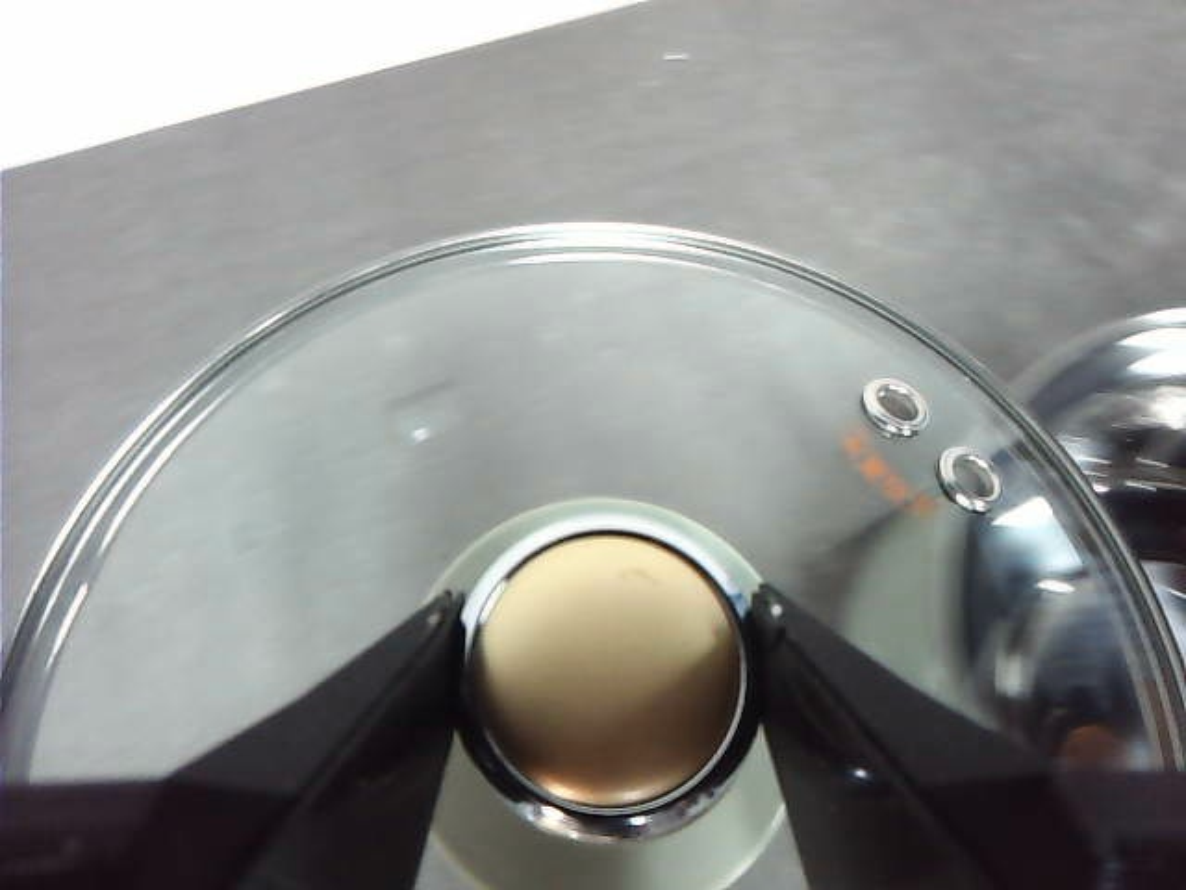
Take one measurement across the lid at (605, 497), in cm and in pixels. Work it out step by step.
Physical size ≈ 22.2 cm
Edge pixels: (81, 504), (1089, 492)
Size in the image = sqrt((1089 - 81)^2 + (504 - 492)^2) = 1008 px
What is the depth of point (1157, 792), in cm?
7.7
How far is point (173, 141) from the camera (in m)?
0.515
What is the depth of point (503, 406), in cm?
44.8
